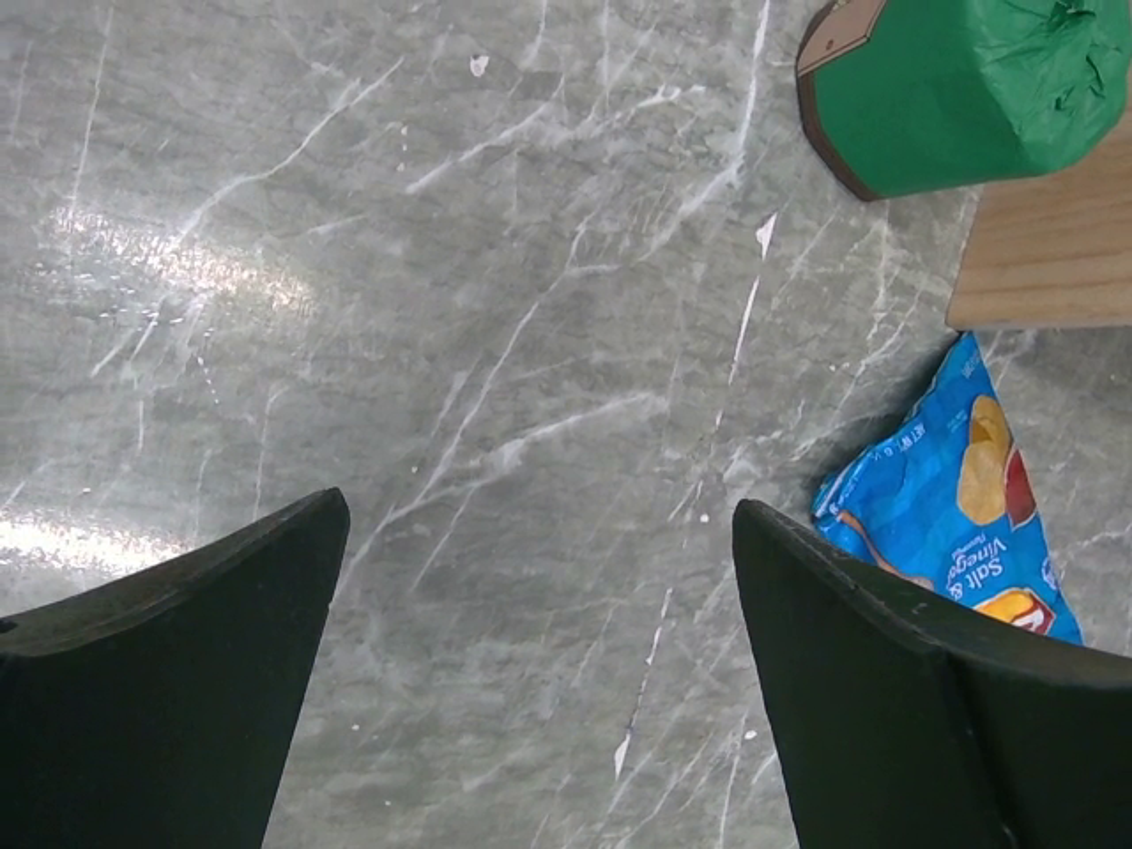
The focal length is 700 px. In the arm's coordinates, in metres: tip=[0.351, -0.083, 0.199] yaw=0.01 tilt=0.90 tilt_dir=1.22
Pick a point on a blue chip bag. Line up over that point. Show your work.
Blue chip bag: at (933, 504)
Spot straight below the gripper: (389, 444)
Error right in the image ~ 0.299 m
Error up in the image ~ -0.038 m
Image right, in the arm's axes = (cos(yaw), sin(yaw)) = (cos(0.01), sin(0.01)) = (1.000, 0.010)
Image up, in the arm's axes = (-sin(yaw), cos(yaw)) = (-0.010, 1.000)
Move = error right * image right + error up * image up = 0.299 * (1.000, 0.010) + (-0.038) * (-0.010, 1.000) = (0.299, -0.035) m
New position = tip + move = (0.351, -0.083) + (0.299, -0.035) = (0.650, -0.118) m
Distance to move = sqrt(0.299**2 + (-0.035)**2) = 0.301 m
Lined up before the move (within 0.02 m)? 0.301 >= 0.02, so no
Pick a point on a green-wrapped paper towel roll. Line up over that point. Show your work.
Green-wrapped paper towel roll: at (925, 96)
Spot straight below the gripper: (389, 444)
Error right in the image ~ 0.229 m
Error up in the image ~ 0.163 m
Image right, in the arm's axes = (cos(yaw), sin(yaw)) = (cos(0.01), sin(0.01)) = (1.000, 0.010)
Image up, in the arm's axes = (-sin(yaw), cos(yaw)) = (-0.010, 1.000)
Move = error right * image right + error up * image up = 0.229 * (1.000, 0.010) + 0.163 * (-0.010, 1.000) = (0.227, 0.165) m
New position = tip + move = (0.351, -0.083) + (0.227, 0.165) = (0.578, 0.082) m
Distance to move = sqrt(0.227**2 + 0.165**2) = 0.281 m
Lined up before the move (within 0.02 m)? 0.281 >= 0.02, so no
